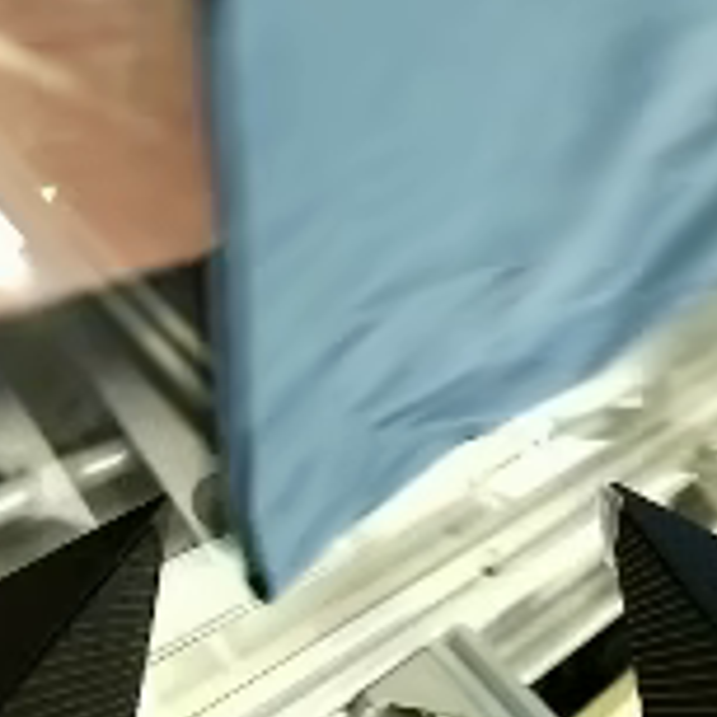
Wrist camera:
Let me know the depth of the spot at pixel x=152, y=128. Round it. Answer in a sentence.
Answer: Along the camera's viewing axis, the spot at pixel x=152, y=128 is 21 cm out.
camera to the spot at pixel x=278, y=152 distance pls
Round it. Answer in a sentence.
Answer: The z-distance from the camera to the spot at pixel x=278, y=152 is 23 cm.
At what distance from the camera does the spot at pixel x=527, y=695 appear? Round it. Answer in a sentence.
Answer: The camera sees the spot at pixel x=527, y=695 at a depth of 36 cm.
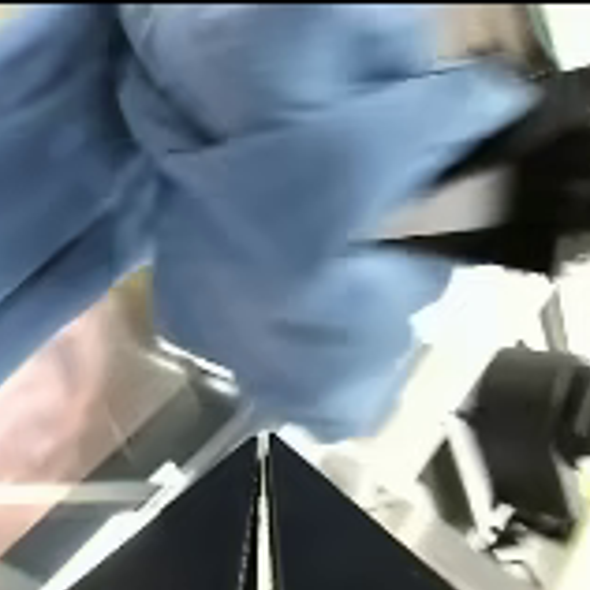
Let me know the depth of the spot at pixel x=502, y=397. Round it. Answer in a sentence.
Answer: Along the camera's viewing axis, the spot at pixel x=502, y=397 is 72 cm out.
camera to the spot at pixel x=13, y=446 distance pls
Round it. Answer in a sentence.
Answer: The z-distance from the camera to the spot at pixel x=13, y=446 is 46 cm.
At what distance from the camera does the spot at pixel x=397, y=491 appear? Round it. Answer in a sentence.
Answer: The camera sees the spot at pixel x=397, y=491 at a depth of 65 cm.
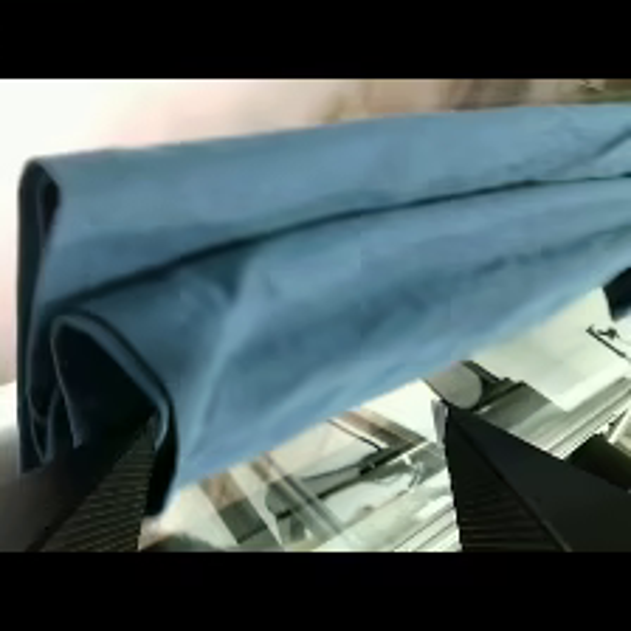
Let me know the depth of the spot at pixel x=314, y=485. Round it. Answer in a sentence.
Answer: Along the camera's viewing axis, the spot at pixel x=314, y=485 is 47 cm out.
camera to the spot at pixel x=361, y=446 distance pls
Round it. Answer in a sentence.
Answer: The z-distance from the camera to the spot at pixel x=361, y=446 is 49 cm.
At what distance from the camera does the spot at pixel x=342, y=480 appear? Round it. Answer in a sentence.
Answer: The camera sees the spot at pixel x=342, y=480 at a depth of 50 cm.
